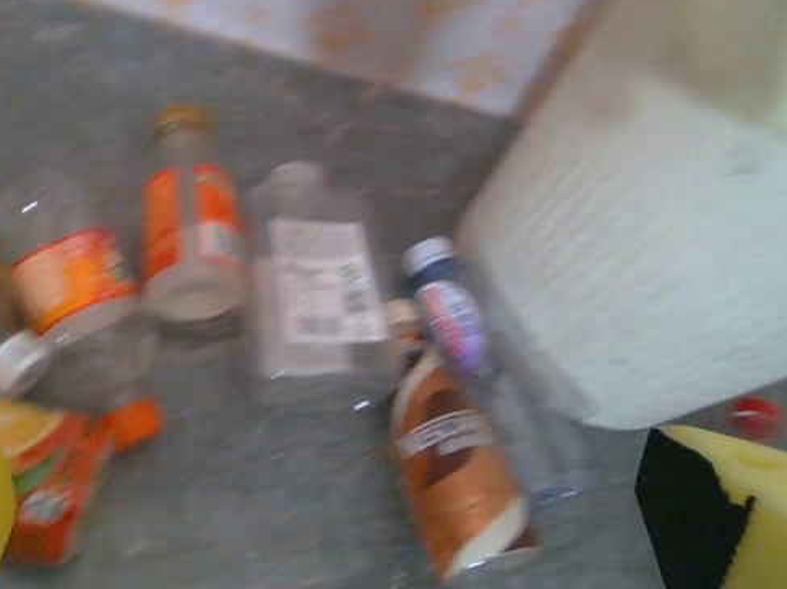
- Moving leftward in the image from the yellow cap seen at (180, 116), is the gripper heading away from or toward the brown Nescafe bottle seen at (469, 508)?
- away from
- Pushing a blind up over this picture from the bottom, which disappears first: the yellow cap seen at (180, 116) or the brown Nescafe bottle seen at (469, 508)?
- the brown Nescafe bottle
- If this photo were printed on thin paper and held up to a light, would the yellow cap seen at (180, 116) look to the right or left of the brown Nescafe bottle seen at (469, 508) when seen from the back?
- right
